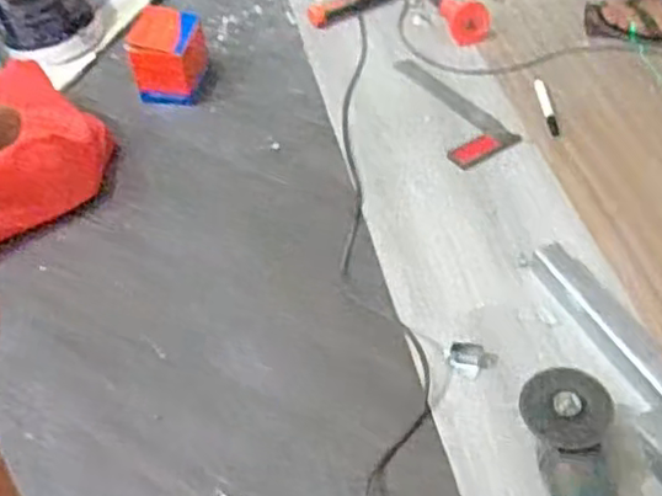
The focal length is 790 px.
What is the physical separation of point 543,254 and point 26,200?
704 mm

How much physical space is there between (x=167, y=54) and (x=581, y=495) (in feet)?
3.026

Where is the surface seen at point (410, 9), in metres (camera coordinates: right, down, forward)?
(0.150, -0.444, 1.510)

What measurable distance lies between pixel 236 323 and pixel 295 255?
0.136 meters

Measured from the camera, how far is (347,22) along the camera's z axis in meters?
1.502

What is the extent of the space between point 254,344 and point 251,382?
0.053 m

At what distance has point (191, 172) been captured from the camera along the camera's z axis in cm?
124.7

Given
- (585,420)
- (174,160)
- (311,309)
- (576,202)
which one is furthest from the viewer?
(174,160)

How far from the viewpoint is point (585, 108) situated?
50.07 inches

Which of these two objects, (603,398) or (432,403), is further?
(432,403)

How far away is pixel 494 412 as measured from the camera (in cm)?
90.6

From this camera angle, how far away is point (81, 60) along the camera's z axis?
1438mm

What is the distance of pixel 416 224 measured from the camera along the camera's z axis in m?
1.119

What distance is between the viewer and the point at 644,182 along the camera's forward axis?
3.815ft

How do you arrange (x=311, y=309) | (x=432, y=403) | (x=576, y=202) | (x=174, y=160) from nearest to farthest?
(x=432, y=403), (x=311, y=309), (x=576, y=202), (x=174, y=160)

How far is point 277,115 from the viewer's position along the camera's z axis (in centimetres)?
133.1

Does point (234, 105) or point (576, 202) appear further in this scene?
point (234, 105)

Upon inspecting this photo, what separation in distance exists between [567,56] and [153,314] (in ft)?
2.764

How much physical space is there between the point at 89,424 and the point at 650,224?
2.586ft

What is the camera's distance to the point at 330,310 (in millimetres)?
1022

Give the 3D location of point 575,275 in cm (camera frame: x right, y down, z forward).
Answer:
(31.1, 3.4, 99.0)

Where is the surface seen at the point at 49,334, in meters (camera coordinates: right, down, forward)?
(-0.329, 0.102, 0.964)

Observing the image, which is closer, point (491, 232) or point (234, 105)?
point (491, 232)
